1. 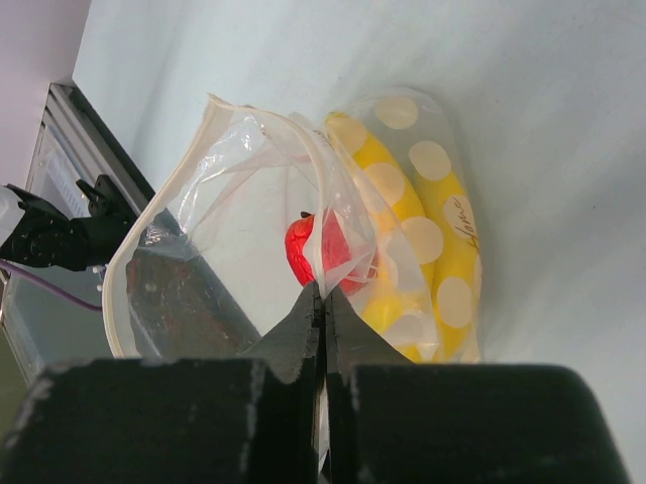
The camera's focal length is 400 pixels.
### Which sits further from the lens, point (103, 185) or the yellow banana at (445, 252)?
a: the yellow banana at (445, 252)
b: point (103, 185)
b

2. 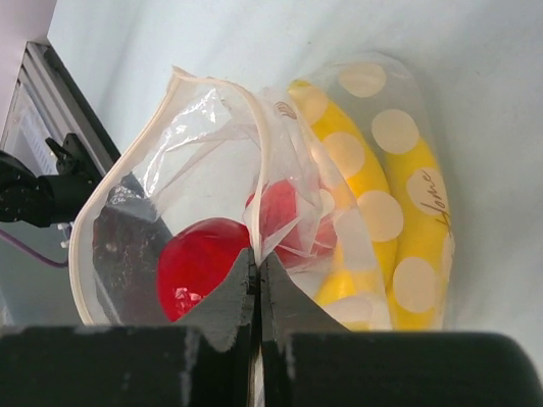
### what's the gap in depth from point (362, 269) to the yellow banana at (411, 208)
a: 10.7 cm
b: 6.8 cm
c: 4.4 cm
c

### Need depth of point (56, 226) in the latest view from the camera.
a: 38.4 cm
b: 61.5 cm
b

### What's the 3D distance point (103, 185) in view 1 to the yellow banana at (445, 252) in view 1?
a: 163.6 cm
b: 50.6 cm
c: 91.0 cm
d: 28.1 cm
b

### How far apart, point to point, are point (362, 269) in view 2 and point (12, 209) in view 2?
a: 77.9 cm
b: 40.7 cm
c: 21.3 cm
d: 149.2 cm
b

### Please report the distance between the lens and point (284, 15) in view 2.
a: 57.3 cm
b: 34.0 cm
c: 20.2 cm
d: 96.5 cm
b

